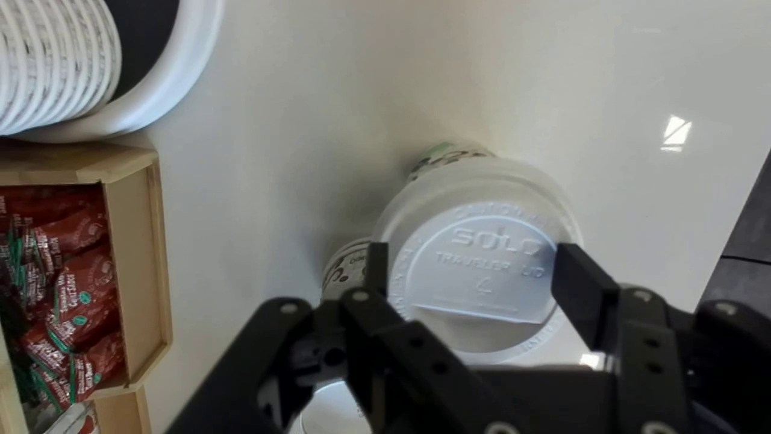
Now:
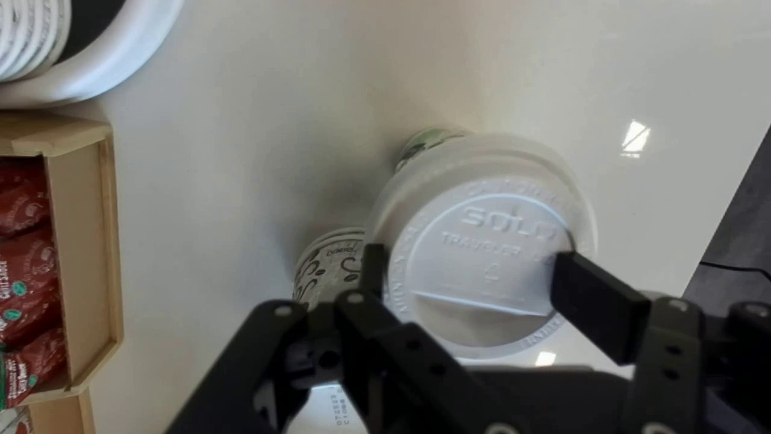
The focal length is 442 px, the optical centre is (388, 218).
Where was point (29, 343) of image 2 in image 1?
[93, 345]
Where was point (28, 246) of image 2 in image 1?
[91, 261]
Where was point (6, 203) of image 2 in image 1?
[73, 224]
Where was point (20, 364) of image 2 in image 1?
[87, 363]
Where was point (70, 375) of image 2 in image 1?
[128, 374]
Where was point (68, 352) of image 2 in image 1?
[126, 353]
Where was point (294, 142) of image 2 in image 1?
[317, 160]
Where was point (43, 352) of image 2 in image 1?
[105, 353]
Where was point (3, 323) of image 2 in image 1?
[73, 328]
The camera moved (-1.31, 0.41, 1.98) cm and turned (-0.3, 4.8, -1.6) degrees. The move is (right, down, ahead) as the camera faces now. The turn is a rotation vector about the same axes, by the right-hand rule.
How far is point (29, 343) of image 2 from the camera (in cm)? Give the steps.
In image 1: (93, 345)
Lens distortion: small
Without the rotation = (93, 345) rotated by (0.3, -4.8, 1.6) degrees = (33, 341)
Disparity in x = 33 - 29 = 4 px, too small to triangulate
Depth by eye ≈ 26.1 cm
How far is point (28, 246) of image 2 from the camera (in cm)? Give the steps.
In image 1: (91, 261)
Lens distortion: small
Without the rotation = (91, 261) rotated by (0.3, -4.8, 1.6) degrees = (33, 252)
Disparity in y = 252 - 246 = 6 px, too small to triangulate
Depth by eye ≈ 23.5 cm
